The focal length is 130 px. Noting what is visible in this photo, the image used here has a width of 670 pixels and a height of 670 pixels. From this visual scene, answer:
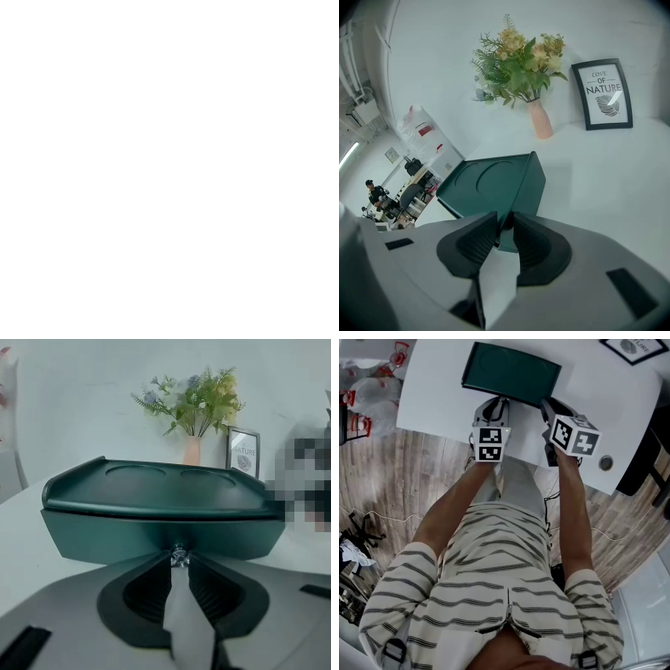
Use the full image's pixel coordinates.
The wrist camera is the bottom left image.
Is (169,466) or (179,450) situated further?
(179,450)

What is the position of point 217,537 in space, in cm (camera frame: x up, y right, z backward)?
(-3.3, 5.0, -11.9)

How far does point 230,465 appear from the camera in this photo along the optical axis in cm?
41.7

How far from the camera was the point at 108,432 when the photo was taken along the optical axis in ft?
1.331

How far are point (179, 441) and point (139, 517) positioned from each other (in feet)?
1.322

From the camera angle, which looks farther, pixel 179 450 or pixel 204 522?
pixel 179 450

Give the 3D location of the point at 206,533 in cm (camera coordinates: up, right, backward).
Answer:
(-2.8, 3.8, -11.6)

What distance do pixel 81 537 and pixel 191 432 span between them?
0.378 meters

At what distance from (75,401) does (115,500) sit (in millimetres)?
521

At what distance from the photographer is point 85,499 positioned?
0.368ft

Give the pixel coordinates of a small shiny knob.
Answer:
(178, 556)

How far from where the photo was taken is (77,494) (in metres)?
0.117

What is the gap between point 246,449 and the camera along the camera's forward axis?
409mm

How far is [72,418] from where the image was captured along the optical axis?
36.8 cm

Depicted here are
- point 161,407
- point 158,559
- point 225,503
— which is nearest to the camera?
point 158,559

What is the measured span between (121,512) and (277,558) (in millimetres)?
202

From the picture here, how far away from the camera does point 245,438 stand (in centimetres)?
40.1

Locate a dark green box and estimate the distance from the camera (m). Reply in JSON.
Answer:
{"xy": [155, 490], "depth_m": 0.132}

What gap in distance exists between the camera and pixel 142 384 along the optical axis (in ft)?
1.059
